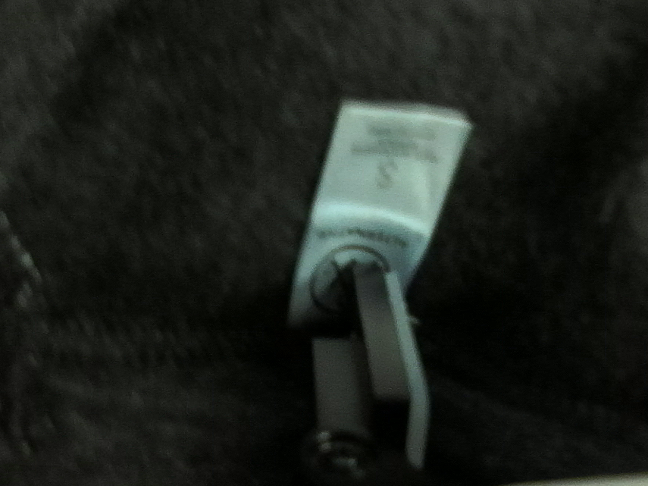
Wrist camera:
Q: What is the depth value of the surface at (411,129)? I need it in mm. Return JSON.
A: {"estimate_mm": 125}
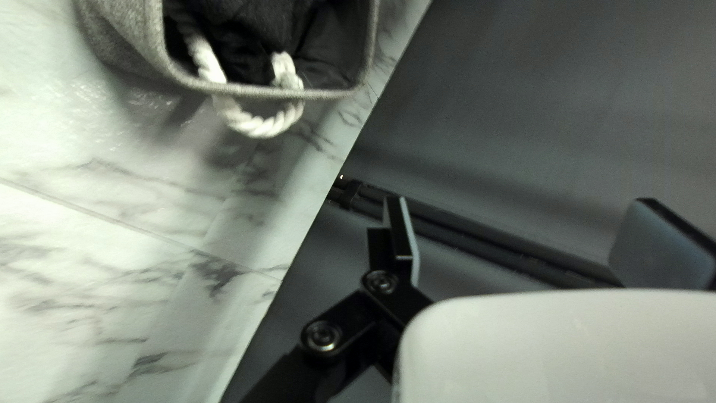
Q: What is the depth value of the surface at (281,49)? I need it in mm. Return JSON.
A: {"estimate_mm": 336}
